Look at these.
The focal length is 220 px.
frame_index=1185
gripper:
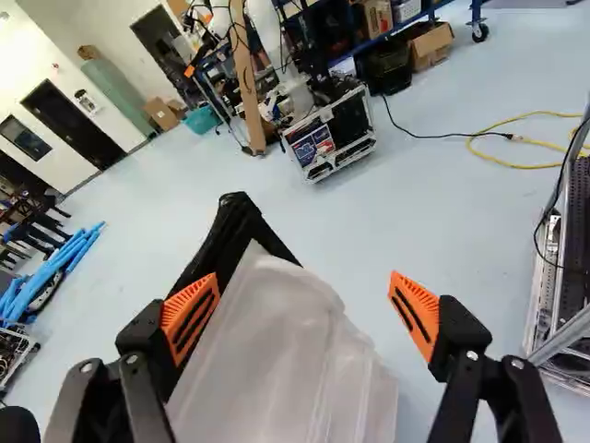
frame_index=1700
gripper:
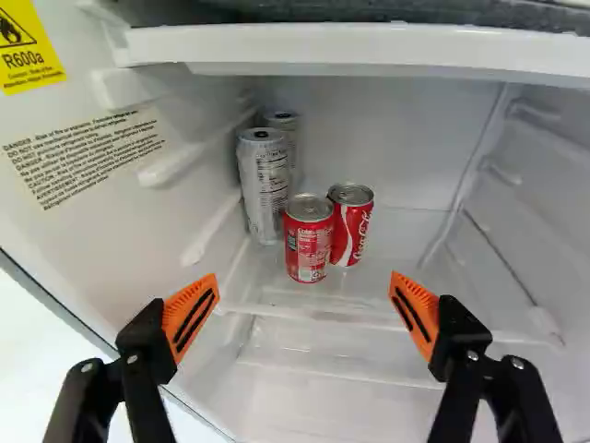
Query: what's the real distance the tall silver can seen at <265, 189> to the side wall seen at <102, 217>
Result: Around 0.6 feet.
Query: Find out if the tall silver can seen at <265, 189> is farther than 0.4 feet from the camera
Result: Yes.
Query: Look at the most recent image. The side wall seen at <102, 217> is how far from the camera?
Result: Around 0.4 feet.
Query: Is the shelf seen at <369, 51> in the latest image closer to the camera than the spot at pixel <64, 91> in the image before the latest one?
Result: Yes.
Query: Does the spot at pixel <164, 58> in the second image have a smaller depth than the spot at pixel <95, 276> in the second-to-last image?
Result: Yes.
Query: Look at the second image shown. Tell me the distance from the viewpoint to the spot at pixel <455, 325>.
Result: Around 0.4 feet.
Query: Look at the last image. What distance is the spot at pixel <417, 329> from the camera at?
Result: Around 0.4 feet.
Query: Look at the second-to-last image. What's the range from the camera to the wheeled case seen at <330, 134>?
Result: Around 4.4 feet.
